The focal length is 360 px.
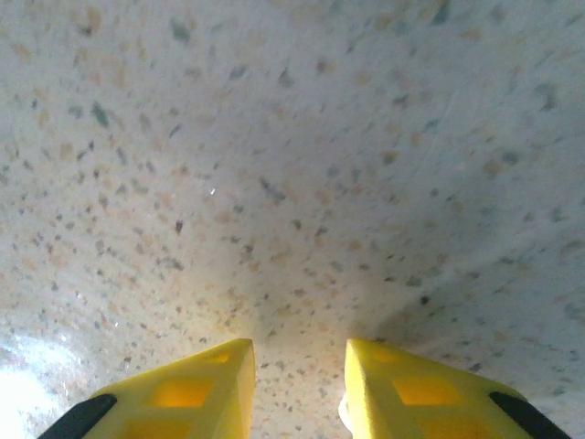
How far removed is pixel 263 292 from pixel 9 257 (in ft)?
0.260

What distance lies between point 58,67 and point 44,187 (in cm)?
3.2

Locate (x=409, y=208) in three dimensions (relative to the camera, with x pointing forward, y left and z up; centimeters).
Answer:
(7.1, -2.3, 0.3)

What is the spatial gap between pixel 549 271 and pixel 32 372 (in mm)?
171

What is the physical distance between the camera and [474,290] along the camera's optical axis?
0.253 ft

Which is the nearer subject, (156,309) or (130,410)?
(130,410)

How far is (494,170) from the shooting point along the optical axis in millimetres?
64

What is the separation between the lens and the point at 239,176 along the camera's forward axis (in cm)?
7.6

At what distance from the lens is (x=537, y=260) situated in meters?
0.071

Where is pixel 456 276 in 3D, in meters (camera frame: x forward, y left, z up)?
(0.076, -0.035, -0.011)

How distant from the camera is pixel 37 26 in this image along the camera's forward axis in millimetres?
70

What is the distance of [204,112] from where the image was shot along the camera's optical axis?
0.071m

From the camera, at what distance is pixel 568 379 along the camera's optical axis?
3.26 inches

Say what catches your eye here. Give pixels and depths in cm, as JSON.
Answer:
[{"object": "table", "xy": [292, 137], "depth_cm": 7.0}]

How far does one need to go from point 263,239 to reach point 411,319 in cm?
4.0

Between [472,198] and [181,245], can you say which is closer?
[472,198]

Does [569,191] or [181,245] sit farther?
[181,245]

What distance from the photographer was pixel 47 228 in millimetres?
96
